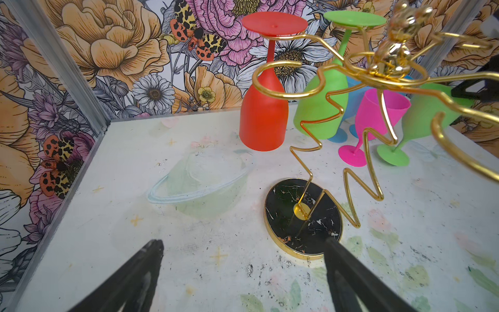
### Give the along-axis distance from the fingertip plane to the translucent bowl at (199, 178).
Around 296 millimeters to go.

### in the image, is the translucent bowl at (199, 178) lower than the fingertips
No.

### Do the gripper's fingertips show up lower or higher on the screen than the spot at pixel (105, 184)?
In the image, the gripper's fingertips appear lower than the spot at pixel (105, 184).

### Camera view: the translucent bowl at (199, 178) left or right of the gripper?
Should be left.

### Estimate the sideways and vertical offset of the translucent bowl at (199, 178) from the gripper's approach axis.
Shift 103 millimeters to the left and 164 millimeters down.

